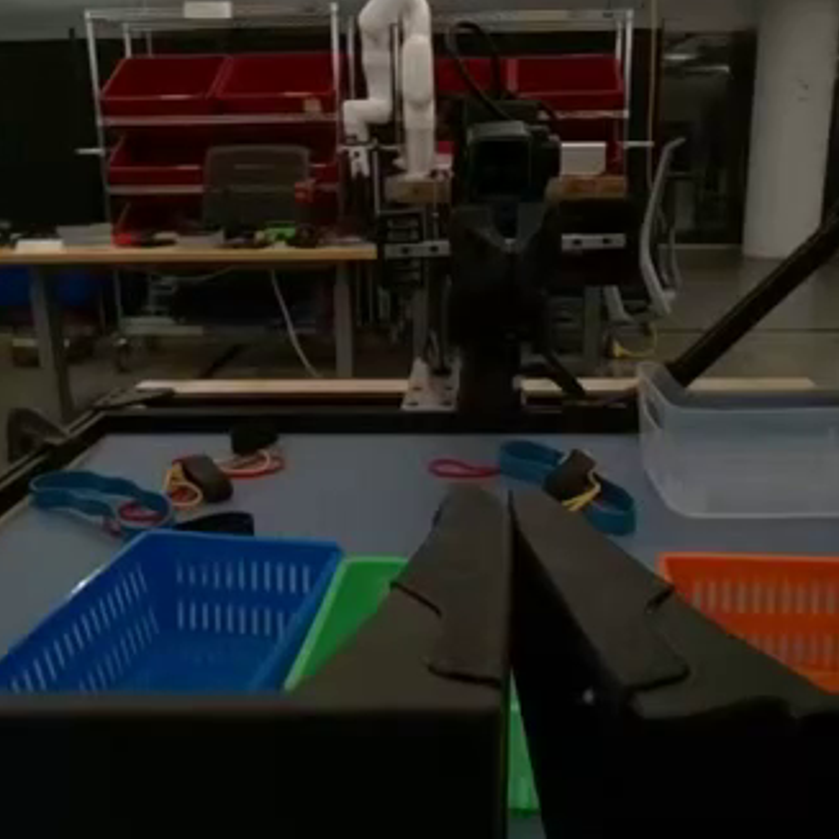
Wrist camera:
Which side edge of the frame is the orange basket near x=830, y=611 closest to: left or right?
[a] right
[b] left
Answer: a
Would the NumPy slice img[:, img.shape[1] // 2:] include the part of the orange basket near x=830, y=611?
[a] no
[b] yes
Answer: b
